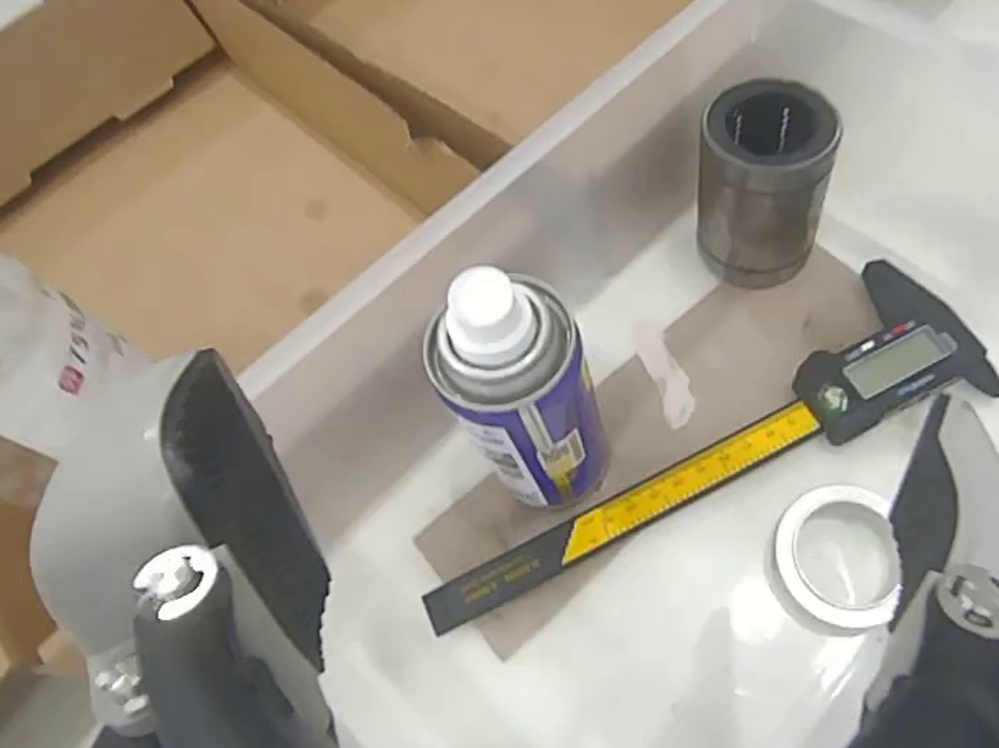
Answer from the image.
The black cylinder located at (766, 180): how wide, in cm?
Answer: 4.9 cm
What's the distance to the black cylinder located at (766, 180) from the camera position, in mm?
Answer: 245 mm
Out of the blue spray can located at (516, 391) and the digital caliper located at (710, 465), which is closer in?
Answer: the blue spray can
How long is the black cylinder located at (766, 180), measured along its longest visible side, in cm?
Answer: 8.2 cm
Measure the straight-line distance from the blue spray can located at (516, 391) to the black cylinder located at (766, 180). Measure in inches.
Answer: 5.0 in
